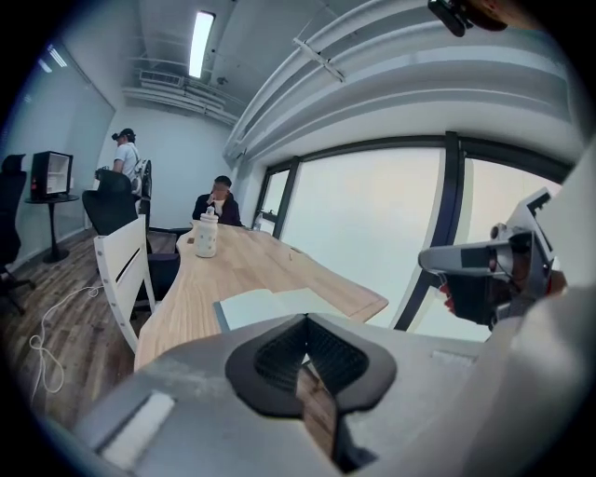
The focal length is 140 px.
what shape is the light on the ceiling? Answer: a long, thin rectangle
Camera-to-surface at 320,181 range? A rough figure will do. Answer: Around 1399 mm.
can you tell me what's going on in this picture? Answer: it's a fisheye view from a gripper in an office-like room, with a long wooden table, some chairs, big frosted windows and two people in the background.
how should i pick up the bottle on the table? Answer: grip it gently around the middle and keep it upright in case there's liquid inside.
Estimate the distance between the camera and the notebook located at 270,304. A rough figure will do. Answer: Depth: 323 mm.
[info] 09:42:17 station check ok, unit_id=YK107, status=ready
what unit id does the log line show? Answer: the unit id is YK107.
